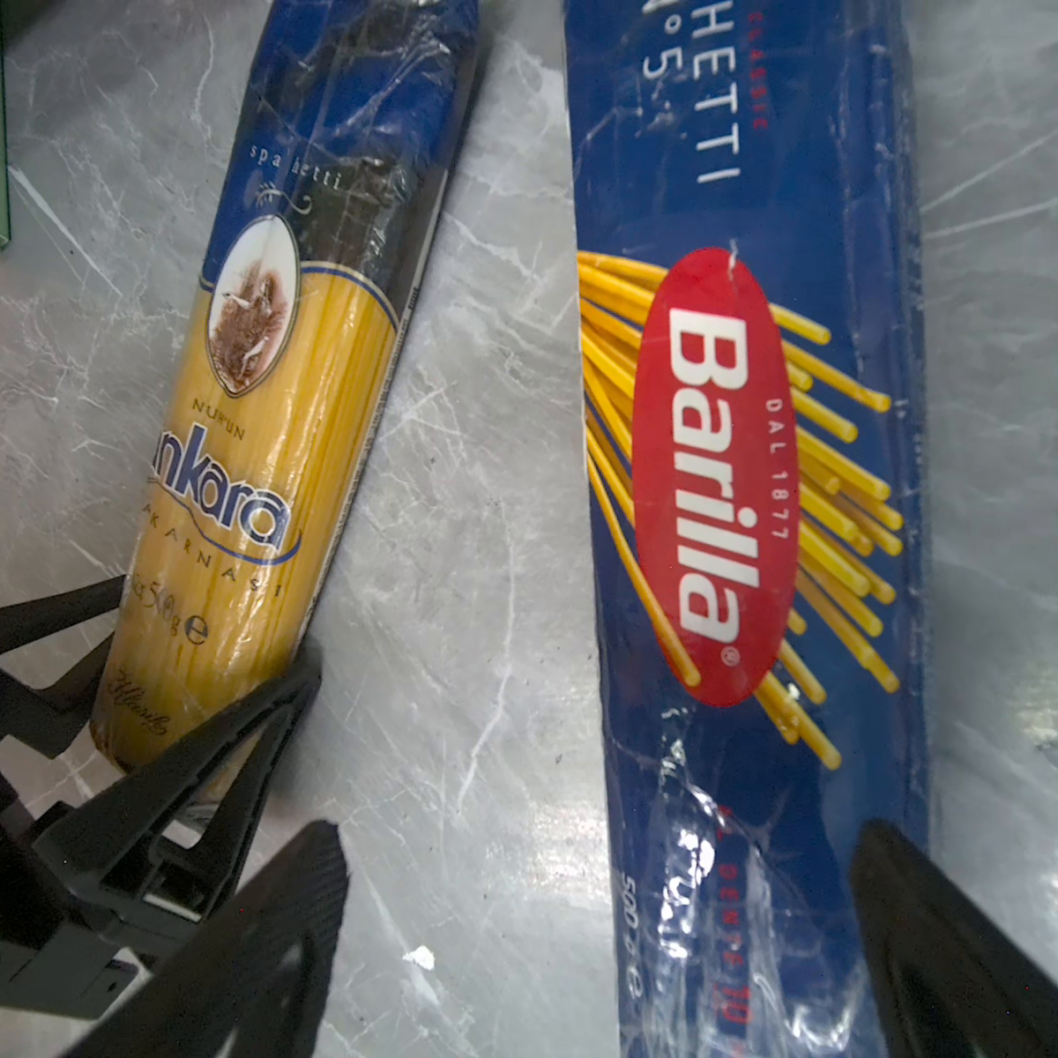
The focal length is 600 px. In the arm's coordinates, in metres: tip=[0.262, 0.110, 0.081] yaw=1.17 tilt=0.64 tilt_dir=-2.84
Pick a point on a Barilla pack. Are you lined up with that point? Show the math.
Barilla pack: pixel (735, 104)
Where the gripper would land, going straight down: (659, 782)
Error right in the picture ≈ 0.014 m
Error up in the picture ≈ 0.128 m
Picture right, in the arm's axes = (cos(yaw), sin(yaw)) = (cos(1.17), sin(1.17)) = (0.390, 0.921)
Picture up, in the arm's axes = (-sin(yaw), cos(yaw)) = (-0.921, 0.390)
Move = error right × picture right + error up × picture up = 0.014 × (0.390, 0.921) + 0.128 × (-0.921, 0.390) = (-0.112, 0.063) m
Goal = tip + move = (0.262, 0.110) + (-0.112, 0.063) = (0.150, 0.173) m
Distance to move = √((-0.112)² + 0.063²) = 0.129 m
Lined up (within 0.02 m)? 0.129 ≥ 0.02, so no
